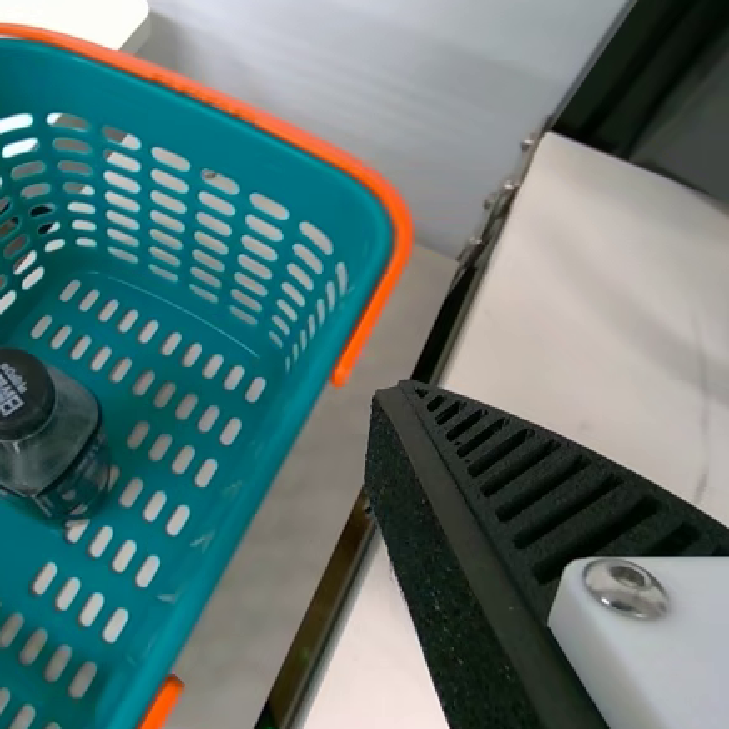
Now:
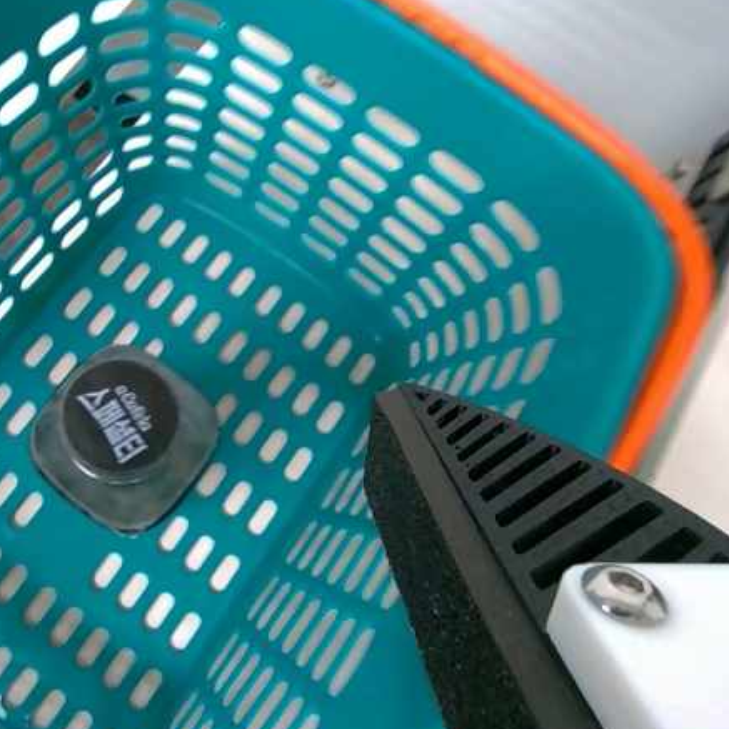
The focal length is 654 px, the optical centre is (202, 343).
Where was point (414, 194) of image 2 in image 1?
[250, 231]
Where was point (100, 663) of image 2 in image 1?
[41, 660]
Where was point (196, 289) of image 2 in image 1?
[110, 341]
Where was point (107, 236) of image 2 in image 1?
[35, 307]
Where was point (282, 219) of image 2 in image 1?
[172, 275]
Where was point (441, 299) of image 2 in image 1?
[294, 313]
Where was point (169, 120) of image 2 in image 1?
[70, 208]
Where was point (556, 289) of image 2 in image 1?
[345, 277]
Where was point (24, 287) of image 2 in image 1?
out of view
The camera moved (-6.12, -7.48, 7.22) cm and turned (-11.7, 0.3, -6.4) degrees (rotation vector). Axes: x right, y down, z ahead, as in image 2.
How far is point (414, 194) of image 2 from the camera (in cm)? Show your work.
In image 1: (250, 231)
Lens distortion: small
Without the rotation = (250, 231) rotated by (11.7, -0.3, 6.4) degrees = (270, 93)
Shift in x = 270 − 414 = -144 px
Pixels from centre = 270 − 202 = 68 px
Depth = (focal length × move right − pixels from centre × move ahead) / shift = (654 × (-6.12) − 68 × 7.22) / (-144) = (-4002.48 − 490.96) / (-144) = -4493.44 / (-144) = 31.2 cm
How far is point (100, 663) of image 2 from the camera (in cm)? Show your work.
In image 1: (41, 660)
Lens distortion: small
Without the rotation = (41, 660) rotated by (11.7, -0.3, 6.4) degrees = (24, 490)
Shift in y = 490 − 663 = -173 px
Pixels from centre = 490 − 343 = 147 px
Depth = (focal length × move down − pixels from centre × move ahead) / shift = (654 × (-7.48) − 147 × 7.22) / (-173) = (-4891.92 − 1061.34) / (-173) = -5953.26 / (-173) = 34.4 cm
